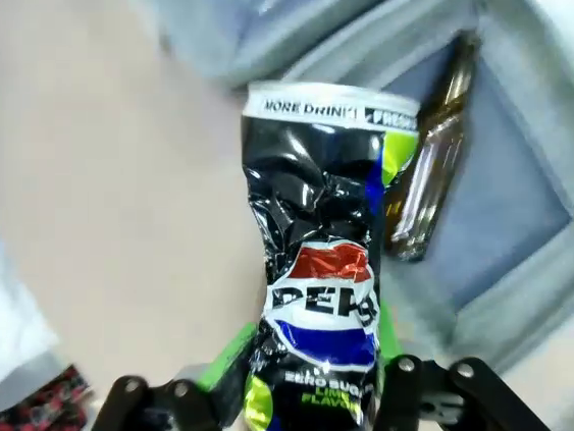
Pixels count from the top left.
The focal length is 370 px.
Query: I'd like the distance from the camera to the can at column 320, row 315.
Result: 11.3 centimeters.
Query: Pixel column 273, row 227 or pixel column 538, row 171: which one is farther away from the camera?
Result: Pixel column 538, row 171.
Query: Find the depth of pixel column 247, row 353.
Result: 12.8 centimeters.
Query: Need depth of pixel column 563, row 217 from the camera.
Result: 28.8 centimeters.
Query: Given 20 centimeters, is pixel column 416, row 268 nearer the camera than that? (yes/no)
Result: No.
